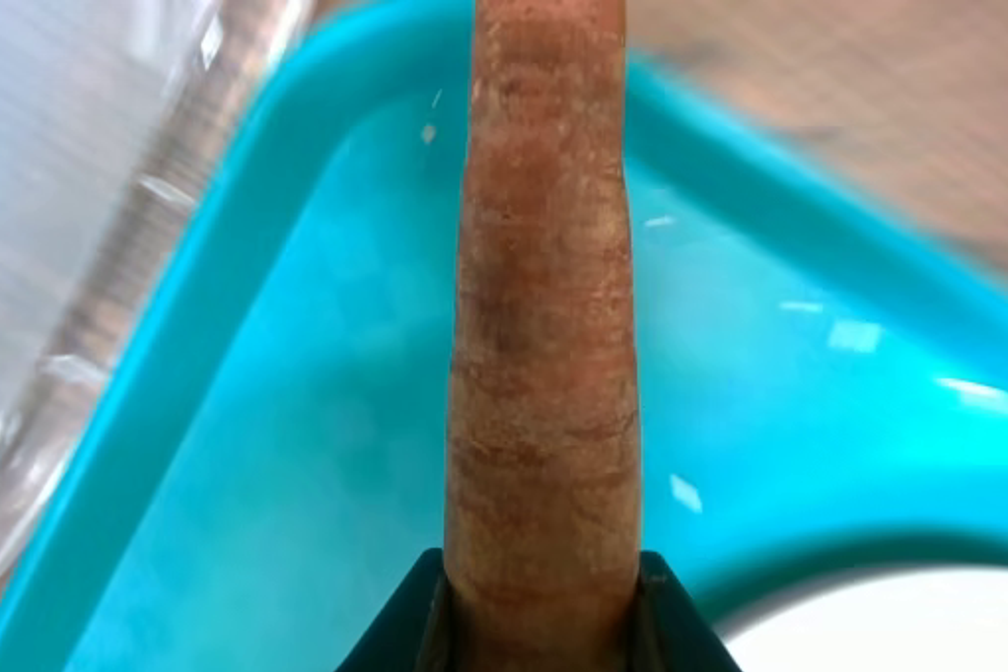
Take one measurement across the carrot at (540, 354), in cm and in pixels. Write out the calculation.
Actual span: about 2.4 cm
Endpoints: (454, 354), (634, 354)
Span in pixels = 634 - 454 = 180 px
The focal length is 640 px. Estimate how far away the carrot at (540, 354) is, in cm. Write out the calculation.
Distance from the camera = focal length * actual span / span in pixels = 640 * 2.4 / 180 = 8.5 cm
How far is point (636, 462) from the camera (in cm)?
8.6
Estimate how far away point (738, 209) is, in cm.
13.7
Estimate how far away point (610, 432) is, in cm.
8.2
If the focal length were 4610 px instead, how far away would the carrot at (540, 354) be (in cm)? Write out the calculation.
Distance from the camera = focal length * actual span / span in pixels = 4610 * 2.4 / 180 = 61.5 cm
